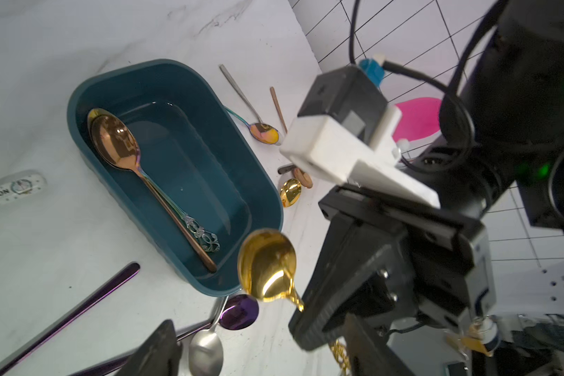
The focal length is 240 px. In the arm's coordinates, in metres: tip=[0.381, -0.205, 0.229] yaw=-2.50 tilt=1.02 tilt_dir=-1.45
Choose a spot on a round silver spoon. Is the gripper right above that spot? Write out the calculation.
Round silver spoon: at (206, 349)
Going straight down, the gripper lands at: (130, 303)
Error right in the picture ~ 0.093 m
Error up in the picture ~ -0.051 m
Picture right, in the arm's axes = (cos(yaw), sin(yaw)) = (cos(-2.50), sin(-2.50)) = (-0.801, -0.598)
Picture up, in the arm's axes = (-sin(yaw), cos(yaw)) = (0.598, -0.801)
Move = error right * picture right + error up * picture up = 0.093 * (-0.801, -0.598) + (-0.051) * (0.598, -0.801) = (-0.105, -0.015) m
Target = tip + move = (0.381, -0.205) + (-0.105, -0.015) = (0.276, -0.220) m
Distance to move = sqrt((-0.105)**2 + (-0.015)**2) = 0.106 m
Lined up (within 0.02 m)? 0.106 >= 0.02, so no
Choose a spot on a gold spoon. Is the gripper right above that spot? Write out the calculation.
Gold spoon: at (115, 142)
Going straight down, the gripper lands at: (130, 303)
Error right in the picture ~ -0.048 m
Error up in the picture ~ 0.142 m
Picture right, in the arm's axes = (cos(yaw), sin(yaw)) = (cos(-2.50), sin(-2.50)) = (-0.801, -0.598)
Picture up, in the arm's axes = (-sin(yaw), cos(yaw)) = (0.598, -0.801)
Move = error right * picture right + error up * picture up = -0.048 * (-0.801, -0.598) + 0.142 * (0.598, -0.801) = (0.123, -0.085) m
Target = tip + move = (0.381, -0.205) + (0.123, -0.085) = (0.504, -0.290) m
Distance to move = sqrt(0.123**2 + (-0.085)**2) = 0.150 m
Lined up (within 0.02 m)? 0.150 >= 0.02, so no
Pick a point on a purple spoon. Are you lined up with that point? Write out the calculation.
Purple spoon: at (238, 316)
Going straight down, the gripper lands at: (130, 303)
Error right in the picture ~ 0.130 m
Error up in the picture ~ -0.018 m
Picture right, in the arm's axes = (cos(yaw), sin(yaw)) = (cos(-2.50), sin(-2.50)) = (-0.801, -0.598)
Picture up, in the arm's axes = (-sin(yaw), cos(yaw)) = (0.598, -0.801)
Move = error right * picture right + error up * picture up = 0.130 * (-0.801, -0.598) + (-0.018) * (0.598, -0.801) = (-0.115, -0.063) m
Target = tip + move = (0.381, -0.205) + (-0.115, -0.063) = (0.266, -0.268) m
Distance to move = sqrt((-0.115)**2 + (-0.063)**2) = 0.131 m
Lined up (within 0.02 m)? 0.131 >= 0.02, so no
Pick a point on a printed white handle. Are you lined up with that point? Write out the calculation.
Printed white handle: at (24, 184)
Going straight down, the gripper lands at: (130, 303)
Error right in the picture ~ -0.106 m
Error up in the picture ~ 0.097 m
Picture right, in the arm's axes = (cos(yaw), sin(yaw)) = (cos(-2.50), sin(-2.50)) = (-0.801, -0.598)
Picture up, in the arm's axes = (-sin(yaw), cos(yaw)) = (0.598, -0.801)
Move = error right * picture right + error up * picture up = -0.106 * (-0.801, -0.598) + 0.097 * (0.598, -0.801) = (0.143, -0.014) m
Target = tip + move = (0.381, -0.205) + (0.143, -0.014) = (0.524, -0.219) m
Distance to move = sqrt(0.143**2 + (-0.014)**2) = 0.144 m
Lined up (within 0.02 m)? 0.144 >= 0.02, so no
